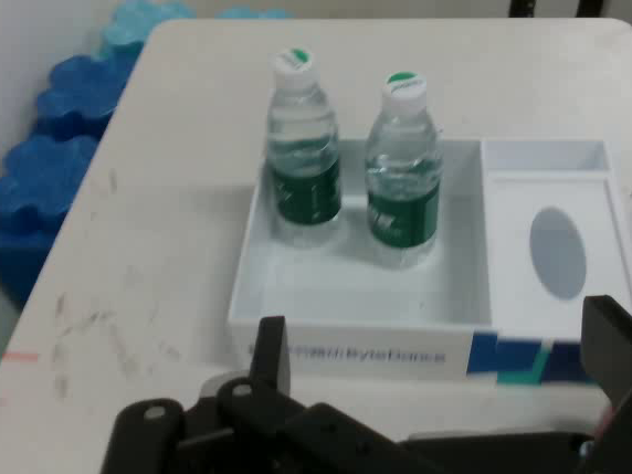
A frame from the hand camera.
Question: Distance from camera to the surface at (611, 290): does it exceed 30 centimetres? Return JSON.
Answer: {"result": true}

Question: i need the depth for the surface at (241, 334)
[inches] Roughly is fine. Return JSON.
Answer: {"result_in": 19}

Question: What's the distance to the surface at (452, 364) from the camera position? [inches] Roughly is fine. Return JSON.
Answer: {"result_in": 20}

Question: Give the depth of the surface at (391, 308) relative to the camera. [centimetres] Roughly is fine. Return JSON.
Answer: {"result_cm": 57}

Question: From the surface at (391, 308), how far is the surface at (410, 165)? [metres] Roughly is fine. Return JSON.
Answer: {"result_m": 0.14}

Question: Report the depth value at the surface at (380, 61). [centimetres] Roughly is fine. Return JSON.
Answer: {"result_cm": 79}

